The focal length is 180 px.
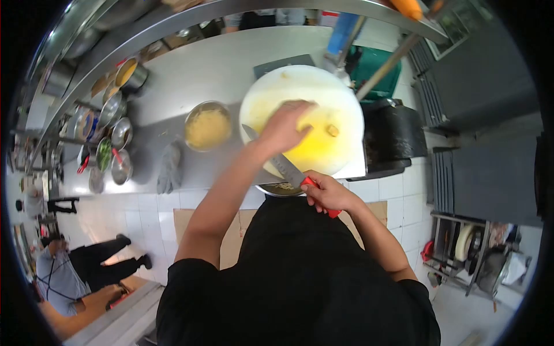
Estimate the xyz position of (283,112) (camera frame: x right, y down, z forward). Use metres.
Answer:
(0.013, -0.139, 0.361)

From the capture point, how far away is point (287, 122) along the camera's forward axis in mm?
352

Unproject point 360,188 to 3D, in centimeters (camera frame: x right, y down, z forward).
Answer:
(68.4, 9.5, 137.4)

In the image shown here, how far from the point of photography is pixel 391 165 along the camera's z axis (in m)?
0.640

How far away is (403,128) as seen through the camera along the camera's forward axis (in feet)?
1.816

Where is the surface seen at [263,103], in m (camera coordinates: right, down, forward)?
(-0.041, -0.213, 0.482)

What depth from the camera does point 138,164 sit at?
23.85 inches

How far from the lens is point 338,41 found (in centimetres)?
46.2

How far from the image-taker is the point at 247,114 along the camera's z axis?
48.1 cm

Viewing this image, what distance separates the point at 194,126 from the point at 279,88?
0.979 ft

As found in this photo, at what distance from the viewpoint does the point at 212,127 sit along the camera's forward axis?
0.525m

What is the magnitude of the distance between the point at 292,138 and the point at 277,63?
0.383 meters

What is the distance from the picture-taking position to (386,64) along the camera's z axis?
29.1 cm

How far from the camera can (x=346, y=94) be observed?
468mm

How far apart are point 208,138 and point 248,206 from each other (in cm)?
91.0
